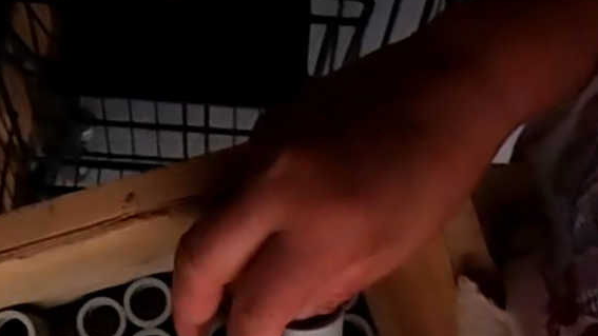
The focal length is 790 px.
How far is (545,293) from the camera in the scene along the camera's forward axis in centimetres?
29.1

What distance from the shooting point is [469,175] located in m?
0.286

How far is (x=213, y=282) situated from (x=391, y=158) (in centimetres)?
7.5

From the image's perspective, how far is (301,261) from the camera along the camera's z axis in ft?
0.849

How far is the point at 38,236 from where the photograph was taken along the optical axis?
30.5 cm

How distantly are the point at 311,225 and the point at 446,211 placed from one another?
0.057 meters

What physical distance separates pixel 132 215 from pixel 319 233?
90mm

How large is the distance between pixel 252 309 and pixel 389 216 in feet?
0.182

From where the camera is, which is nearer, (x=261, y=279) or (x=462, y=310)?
(x=261, y=279)

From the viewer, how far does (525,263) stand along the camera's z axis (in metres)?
0.313

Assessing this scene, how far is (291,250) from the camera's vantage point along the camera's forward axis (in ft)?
0.861

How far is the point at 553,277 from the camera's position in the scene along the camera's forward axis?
294 mm

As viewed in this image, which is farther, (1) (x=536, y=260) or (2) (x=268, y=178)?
(1) (x=536, y=260)

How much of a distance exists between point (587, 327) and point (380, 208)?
0.073m

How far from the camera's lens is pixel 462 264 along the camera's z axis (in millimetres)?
314

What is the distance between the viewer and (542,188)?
333mm

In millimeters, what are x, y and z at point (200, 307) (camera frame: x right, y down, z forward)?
(-35, 49, 281)

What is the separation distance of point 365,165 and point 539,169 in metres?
0.108

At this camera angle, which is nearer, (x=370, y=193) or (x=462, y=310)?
(x=370, y=193)

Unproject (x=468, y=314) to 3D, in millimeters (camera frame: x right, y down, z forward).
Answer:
(64, 55, 304)

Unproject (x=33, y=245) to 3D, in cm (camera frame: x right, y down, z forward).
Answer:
(-10.4, 3.0, 30.5)
